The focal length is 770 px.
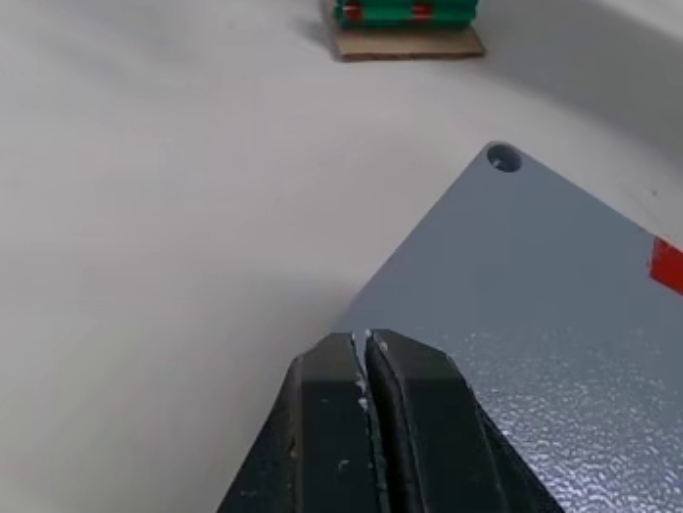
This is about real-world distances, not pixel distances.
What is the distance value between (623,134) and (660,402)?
4.83 inches

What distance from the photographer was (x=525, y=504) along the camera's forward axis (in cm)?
6.4

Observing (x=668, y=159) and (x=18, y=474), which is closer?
(x=18, y=474)

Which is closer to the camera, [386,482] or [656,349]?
[386,482]

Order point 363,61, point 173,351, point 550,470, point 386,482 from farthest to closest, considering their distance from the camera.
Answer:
point 363,61 → point 173,351 → point 550,470 → point 386,482

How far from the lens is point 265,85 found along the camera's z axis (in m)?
0.20

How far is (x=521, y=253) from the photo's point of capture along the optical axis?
0.13 metres

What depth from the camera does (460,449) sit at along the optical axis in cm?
6.7

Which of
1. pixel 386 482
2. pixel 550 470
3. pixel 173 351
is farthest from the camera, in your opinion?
pixel 173 351

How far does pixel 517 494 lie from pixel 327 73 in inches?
6.50

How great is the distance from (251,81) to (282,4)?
0.03m

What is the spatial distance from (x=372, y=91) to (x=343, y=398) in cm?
15.4

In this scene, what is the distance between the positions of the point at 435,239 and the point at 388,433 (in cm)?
6.7

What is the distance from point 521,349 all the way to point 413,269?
22mm

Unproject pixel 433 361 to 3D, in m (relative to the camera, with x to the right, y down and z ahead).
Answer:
(0.009, 0.011, 0.080)

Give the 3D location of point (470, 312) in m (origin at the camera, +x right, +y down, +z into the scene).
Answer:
(0.021, 0.009, 0.128)

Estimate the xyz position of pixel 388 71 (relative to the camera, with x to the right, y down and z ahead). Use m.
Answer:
(0.013, -0.052, 0.220)

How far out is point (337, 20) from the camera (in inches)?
8.76

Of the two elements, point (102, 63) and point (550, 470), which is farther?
point (102, 63)

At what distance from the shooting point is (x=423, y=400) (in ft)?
0.23

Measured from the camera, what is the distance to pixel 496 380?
0.12 meters

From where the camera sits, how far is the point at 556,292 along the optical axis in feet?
0.43

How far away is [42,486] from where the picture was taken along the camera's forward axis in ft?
0.42
